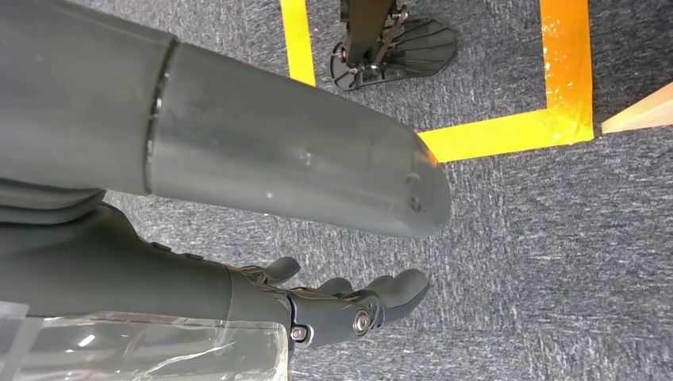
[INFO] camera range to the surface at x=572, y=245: 52.1 centimeters
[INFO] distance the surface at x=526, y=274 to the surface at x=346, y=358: 39.6 centimeters
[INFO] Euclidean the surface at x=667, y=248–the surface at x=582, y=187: 13.1 centimeters
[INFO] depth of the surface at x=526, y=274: 55.2 centimeters
